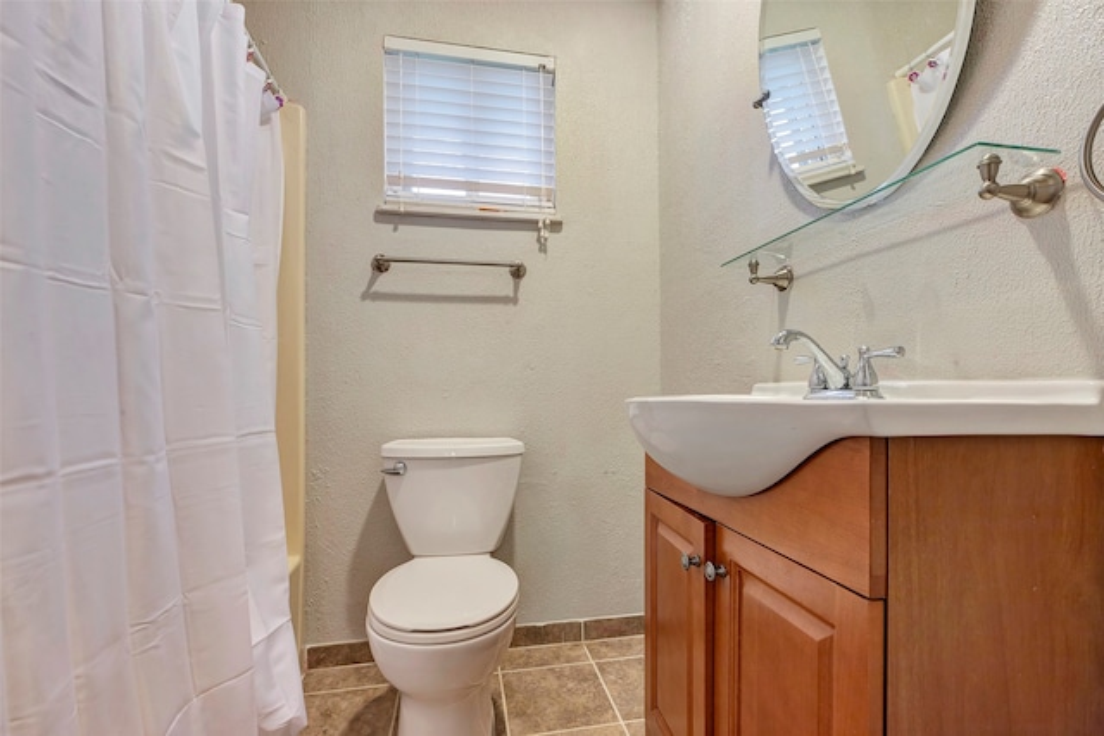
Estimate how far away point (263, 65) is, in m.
1.225
